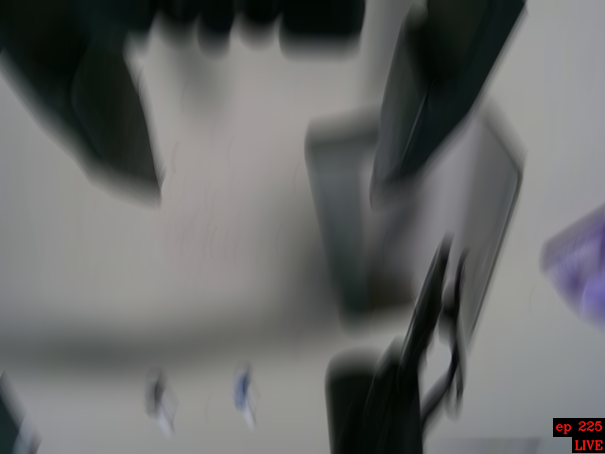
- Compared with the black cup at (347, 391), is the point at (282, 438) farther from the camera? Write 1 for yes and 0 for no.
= 1
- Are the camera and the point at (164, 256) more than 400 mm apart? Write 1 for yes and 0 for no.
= 0
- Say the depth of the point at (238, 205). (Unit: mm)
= 208
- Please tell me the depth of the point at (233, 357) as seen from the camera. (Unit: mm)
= 336
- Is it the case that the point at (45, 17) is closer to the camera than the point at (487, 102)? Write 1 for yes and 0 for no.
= 1
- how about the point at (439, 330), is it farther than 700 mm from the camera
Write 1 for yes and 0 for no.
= 0
